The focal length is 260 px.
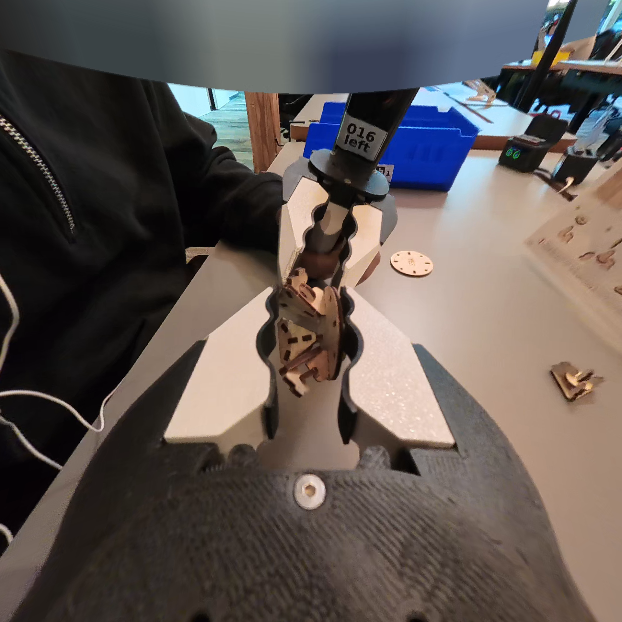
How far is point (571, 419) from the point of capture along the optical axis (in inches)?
7.98

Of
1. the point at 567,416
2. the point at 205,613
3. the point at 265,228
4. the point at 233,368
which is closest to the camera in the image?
the point at 205,613

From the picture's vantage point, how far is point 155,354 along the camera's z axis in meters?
0.241

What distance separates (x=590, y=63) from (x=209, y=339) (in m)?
3.270

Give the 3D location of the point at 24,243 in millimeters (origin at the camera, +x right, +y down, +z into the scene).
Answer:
(-175, -41, 159)

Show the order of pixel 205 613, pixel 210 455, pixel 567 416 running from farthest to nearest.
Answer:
pixel 567 416 → pixel 210 455 → pixel 205 613

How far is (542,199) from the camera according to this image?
1.573ft

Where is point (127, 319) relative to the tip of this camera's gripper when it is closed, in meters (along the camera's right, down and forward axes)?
(-0.172, 0.022, 0.092)

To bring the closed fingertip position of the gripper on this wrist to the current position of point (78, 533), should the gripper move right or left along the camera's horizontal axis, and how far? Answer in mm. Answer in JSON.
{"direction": "left", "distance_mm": 42}

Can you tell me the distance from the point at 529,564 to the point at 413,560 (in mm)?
21

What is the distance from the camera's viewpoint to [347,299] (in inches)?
4.76

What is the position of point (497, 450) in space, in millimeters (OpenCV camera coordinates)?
(43, 33, 61)

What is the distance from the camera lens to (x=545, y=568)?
0.044 meters

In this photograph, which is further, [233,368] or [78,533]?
[233,368]

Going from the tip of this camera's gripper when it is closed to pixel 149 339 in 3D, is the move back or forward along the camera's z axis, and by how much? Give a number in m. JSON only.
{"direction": "forward", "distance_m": 0.110}

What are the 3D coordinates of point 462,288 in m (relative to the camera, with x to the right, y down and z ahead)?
(0.178, -0.026, 0.307)

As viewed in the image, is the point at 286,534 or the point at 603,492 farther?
the point at 603,492

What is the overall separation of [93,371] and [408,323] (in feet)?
0.937

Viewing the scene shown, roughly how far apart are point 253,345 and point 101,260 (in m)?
0.199

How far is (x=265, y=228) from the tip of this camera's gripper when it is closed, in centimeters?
21.2

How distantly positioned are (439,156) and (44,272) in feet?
1.775

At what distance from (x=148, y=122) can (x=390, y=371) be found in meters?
0.323

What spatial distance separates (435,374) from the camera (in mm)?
80

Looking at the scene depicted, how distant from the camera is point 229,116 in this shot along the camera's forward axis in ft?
13.060

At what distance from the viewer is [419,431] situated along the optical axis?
64 mm

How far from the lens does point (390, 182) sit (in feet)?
1.642

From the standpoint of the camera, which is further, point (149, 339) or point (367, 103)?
point (149, 339)
